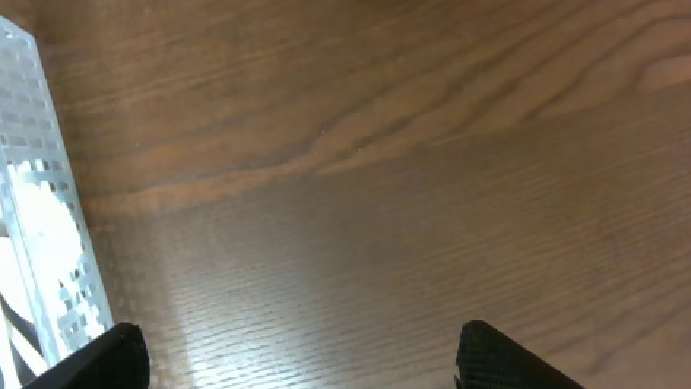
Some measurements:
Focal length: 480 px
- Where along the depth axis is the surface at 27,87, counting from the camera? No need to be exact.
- 26 centimeters
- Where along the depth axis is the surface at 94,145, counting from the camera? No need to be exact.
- 30 centimeters
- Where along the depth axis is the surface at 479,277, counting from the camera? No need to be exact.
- 33 centimeters
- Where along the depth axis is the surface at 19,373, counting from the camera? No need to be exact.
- 29 centimeters
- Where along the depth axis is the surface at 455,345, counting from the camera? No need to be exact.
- 34 centimeters
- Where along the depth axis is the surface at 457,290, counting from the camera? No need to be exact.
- 33 centimeters
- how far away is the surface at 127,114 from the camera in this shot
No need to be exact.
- 30 centimeters
